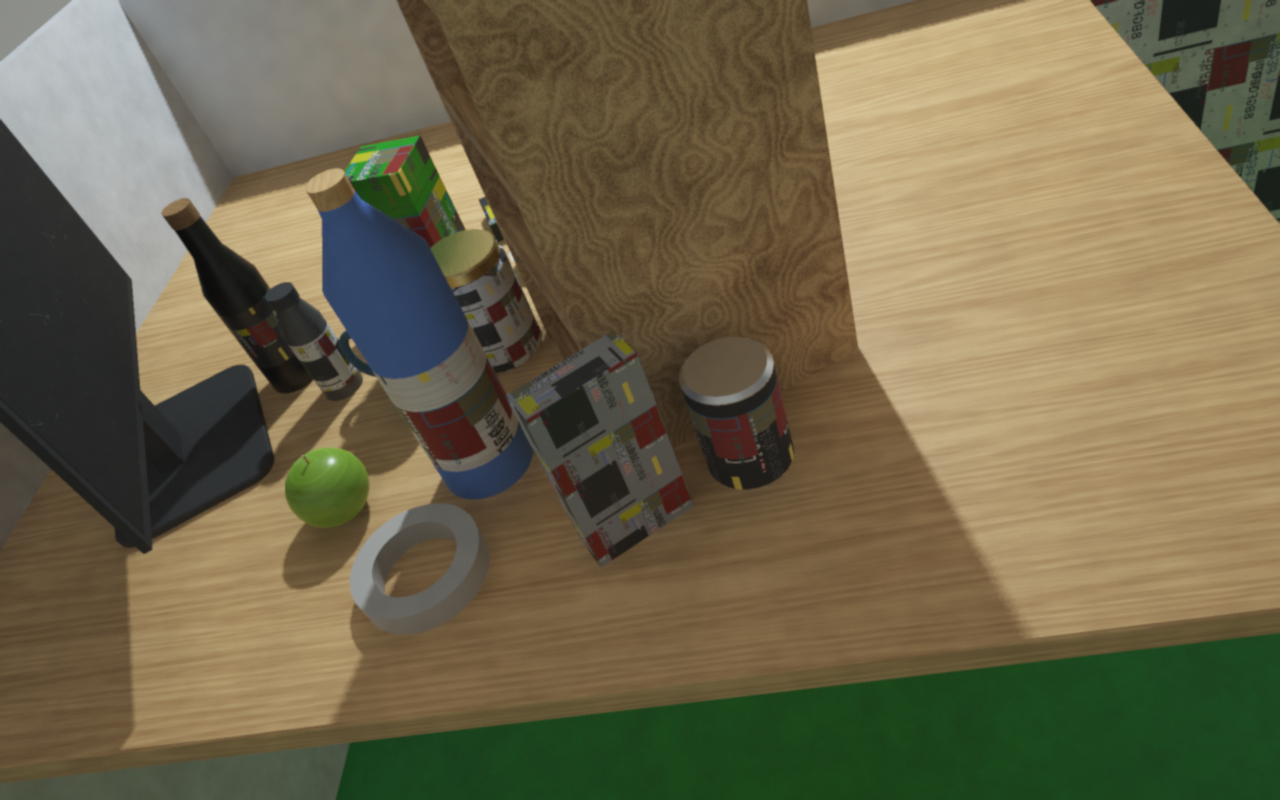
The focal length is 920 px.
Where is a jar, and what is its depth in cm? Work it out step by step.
Position in the image: (489, 297)
Edges: (458, 232), (525, 361)
Size in the image = sqrt((525 - 458)^2 + (361 - 232)^2) = 145 px
Physical size ≈ 14.4 cm
Depth = focal length * physical size / size in the image = 920 * 14.4 / 145 = 91.4 cm
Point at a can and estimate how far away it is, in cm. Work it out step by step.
Position in the image: (738, 412)
Edges: (716, 340), (764, 486)
Size in the image = sqrt((764 - 716)^2 + (486 - 340)^2) = 154 px
Physical size ≈ 12.6 cm
Depth = focal length * physical size / size in the image = 920 * 12.6 / 154 = 75.3 cm
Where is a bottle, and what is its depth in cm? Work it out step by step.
Position in the image: (417, 341)
Edges: (366, 361), (457, 302)
Size in the image = sqrt((457 - 366)^2 + (361 - 302)^2) = 108 px
Physical size ≈ 8.5 cm
Depth = focal length * physical size / size in the image = 920 * 8.5 / 108 = 72.4 cm
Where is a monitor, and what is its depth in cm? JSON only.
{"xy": [97, 379], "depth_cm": 84.4}
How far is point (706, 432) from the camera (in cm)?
71.9
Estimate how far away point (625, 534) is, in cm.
73.7
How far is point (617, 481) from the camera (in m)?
0.701
